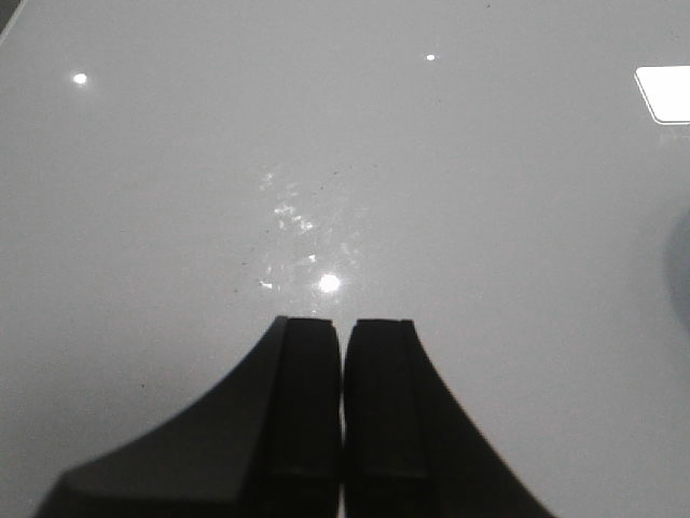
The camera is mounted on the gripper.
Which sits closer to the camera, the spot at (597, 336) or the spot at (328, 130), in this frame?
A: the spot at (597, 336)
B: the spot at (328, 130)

A: the spot at (597, 336)

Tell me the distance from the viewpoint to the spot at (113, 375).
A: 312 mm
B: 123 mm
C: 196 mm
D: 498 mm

A: 312 mm

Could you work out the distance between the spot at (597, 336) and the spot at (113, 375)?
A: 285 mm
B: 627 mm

A: 285 mm

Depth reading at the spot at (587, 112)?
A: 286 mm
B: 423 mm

B: 423 mm

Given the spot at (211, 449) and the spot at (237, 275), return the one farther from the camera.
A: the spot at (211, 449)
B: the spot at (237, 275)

B: the spot at (237, 275)

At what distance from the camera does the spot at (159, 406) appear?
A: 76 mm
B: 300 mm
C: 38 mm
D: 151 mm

B: 300 mm

